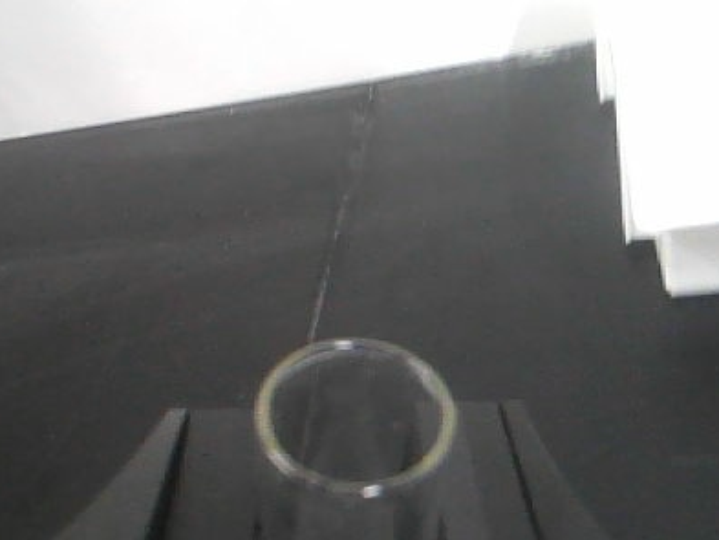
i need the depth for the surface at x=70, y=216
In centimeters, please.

60.1

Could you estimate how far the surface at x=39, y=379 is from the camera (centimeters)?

46.1

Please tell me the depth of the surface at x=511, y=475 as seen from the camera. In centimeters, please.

9.6

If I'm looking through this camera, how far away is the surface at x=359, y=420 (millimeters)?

102

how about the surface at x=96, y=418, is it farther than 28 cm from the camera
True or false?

True.

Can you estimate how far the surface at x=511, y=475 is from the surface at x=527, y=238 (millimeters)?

367

